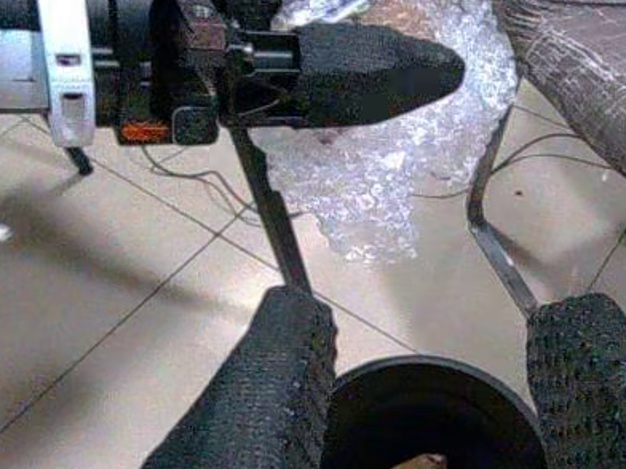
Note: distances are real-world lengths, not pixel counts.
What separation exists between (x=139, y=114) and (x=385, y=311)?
813 mm

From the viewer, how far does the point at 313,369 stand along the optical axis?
82 millimetres

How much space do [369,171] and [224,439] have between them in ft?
0.494

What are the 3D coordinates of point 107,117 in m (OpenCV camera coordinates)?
(-0.052, -0.030, 0.177)

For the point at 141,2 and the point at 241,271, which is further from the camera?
the point at 241,271

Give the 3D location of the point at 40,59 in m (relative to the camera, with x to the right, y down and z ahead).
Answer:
(-0.063, -0.041, 0.163)

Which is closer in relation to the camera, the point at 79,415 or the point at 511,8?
the point at 511,8

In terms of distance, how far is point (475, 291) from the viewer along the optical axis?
95.9cm

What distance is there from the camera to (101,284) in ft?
3.533

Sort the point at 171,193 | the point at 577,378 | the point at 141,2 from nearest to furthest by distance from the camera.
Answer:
the point at 577,378, the point at 141,2, the point at 171,193

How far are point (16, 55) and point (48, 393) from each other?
90.6 cm

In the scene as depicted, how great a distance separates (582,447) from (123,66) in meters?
0.138

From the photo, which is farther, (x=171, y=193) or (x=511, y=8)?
(x=171, y=193)

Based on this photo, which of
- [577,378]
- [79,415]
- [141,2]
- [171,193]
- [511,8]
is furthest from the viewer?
[171,193]

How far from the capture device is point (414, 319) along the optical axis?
945mm

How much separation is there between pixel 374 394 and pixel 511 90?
18.69 inches

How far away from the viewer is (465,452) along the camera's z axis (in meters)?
0.708

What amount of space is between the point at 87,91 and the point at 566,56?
0.597 meters

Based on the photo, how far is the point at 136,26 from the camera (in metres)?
0.165

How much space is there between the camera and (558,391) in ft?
0.291

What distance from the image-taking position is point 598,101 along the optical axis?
0.610 m

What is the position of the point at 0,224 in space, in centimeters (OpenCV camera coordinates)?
(-53.6, -1.6, 119.7)

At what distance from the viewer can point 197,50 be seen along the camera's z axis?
0.157 m
